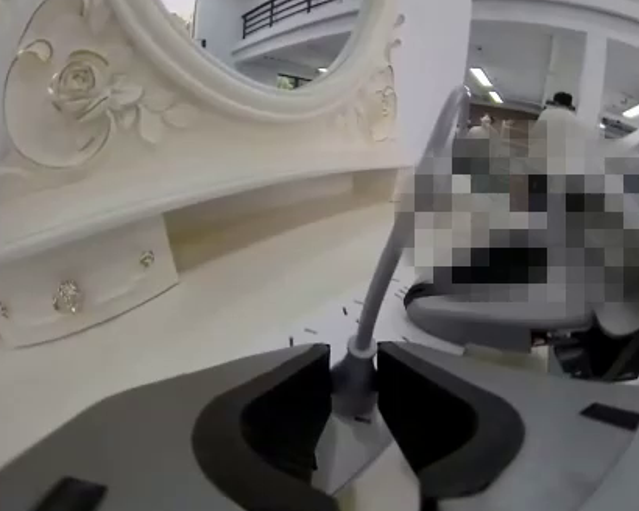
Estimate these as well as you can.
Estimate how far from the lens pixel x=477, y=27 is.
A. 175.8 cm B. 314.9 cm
A.
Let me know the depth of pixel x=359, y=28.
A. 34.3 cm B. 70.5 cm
A.
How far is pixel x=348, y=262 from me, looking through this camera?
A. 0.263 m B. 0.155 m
A.
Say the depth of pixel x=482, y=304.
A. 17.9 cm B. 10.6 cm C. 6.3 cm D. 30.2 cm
B.
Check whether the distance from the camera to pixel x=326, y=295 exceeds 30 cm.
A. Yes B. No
B.
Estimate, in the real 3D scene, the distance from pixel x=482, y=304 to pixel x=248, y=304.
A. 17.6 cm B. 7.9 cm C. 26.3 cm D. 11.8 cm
A.
